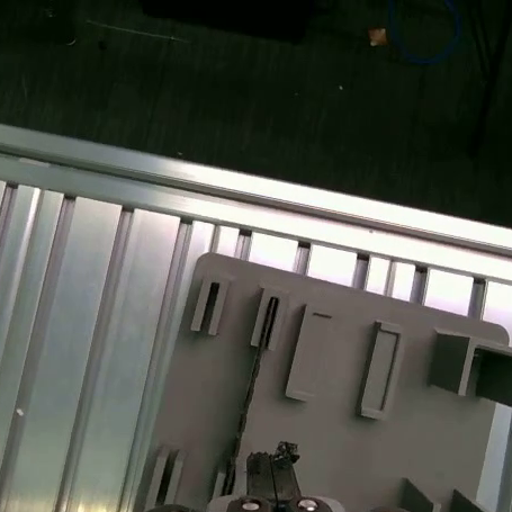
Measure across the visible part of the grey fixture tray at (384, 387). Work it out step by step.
Real size ~ 20.6 cm
Opposite edges: (168, 379), (486, 449)
Apparent size = sqrt((486 - 168)**2 + (449 - 379)**2) = 326 px
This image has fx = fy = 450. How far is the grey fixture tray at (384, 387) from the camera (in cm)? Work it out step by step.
Depth = focal length * real size / apparent size = 450 * 20.6 / 326 = 28.4 cm
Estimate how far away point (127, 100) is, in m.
1.11
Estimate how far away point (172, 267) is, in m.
0.29
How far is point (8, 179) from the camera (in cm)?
29.2
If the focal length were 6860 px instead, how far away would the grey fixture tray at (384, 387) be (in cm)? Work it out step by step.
Depth = focal length * real size / apparent size = 6860 * 20.6 / 326 = 433.5 cm
